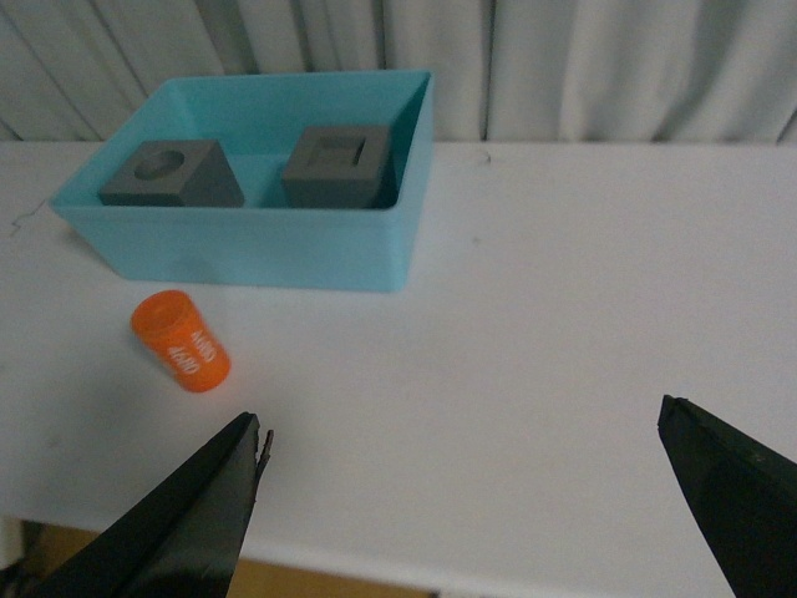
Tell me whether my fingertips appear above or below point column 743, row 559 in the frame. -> above
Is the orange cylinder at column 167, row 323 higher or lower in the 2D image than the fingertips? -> higher
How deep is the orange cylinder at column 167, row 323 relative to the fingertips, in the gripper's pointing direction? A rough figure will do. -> 0.22 m
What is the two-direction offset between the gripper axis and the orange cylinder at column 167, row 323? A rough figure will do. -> left by 0.17 m, down by 0.12 m
